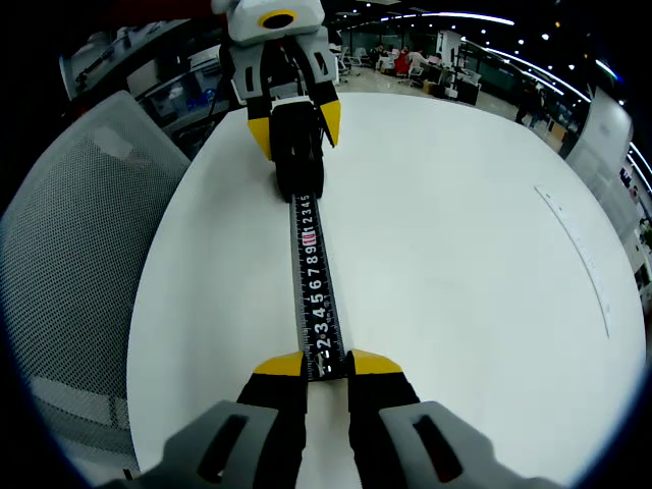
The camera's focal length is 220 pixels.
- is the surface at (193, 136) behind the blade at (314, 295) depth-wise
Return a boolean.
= True
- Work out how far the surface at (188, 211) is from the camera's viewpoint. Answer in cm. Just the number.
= 21.3
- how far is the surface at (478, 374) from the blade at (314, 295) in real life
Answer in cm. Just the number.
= 13.4
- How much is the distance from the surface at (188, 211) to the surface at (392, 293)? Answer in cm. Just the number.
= 23.5
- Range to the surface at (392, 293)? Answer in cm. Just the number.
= 15.0
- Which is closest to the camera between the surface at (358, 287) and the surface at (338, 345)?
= surface at (338, 345)
